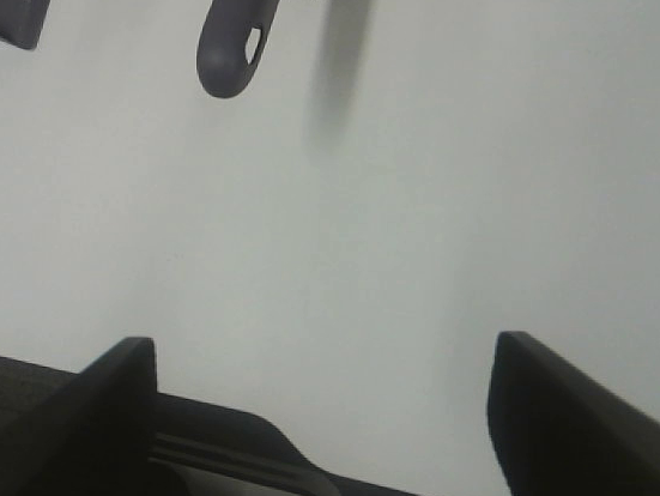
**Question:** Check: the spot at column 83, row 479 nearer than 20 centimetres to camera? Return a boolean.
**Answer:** true

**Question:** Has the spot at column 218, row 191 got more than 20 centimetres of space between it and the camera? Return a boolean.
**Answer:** true

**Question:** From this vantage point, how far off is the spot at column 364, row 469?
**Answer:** 38.5 centimetres

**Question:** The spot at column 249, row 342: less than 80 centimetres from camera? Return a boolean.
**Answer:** true

